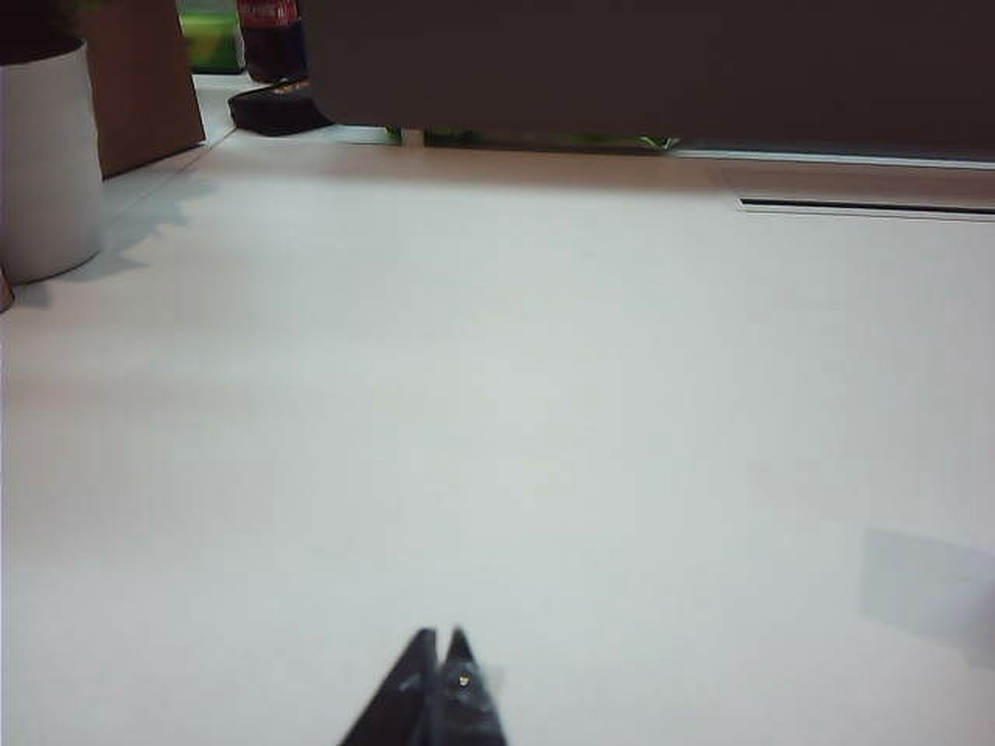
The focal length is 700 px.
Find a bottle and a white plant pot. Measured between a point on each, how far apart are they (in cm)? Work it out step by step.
Bottle: pixel (268, 66), depth ≈ 95.1 cm
White plant pot: pixel (50, 187), depth ≈ 44.9 cm
Difference in the image plane ≈ 29.7 cm
Depth difference = 95.1 − 44.9 = 50.2 cm
Straight-line distance = √(difference in the image plane² + depth difference²) = √(29.7² + 50.2²) = 58.3 cm
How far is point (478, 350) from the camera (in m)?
0.418
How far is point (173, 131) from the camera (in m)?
0.689
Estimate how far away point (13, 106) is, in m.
0.407
